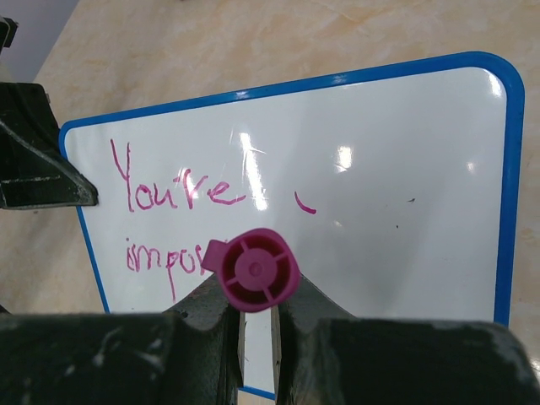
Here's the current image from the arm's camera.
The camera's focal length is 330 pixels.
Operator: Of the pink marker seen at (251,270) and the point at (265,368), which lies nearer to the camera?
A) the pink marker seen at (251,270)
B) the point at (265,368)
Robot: A
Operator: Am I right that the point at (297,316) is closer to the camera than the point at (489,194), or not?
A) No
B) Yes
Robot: B
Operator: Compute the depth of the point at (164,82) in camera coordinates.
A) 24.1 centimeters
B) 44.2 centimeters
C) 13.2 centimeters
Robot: B
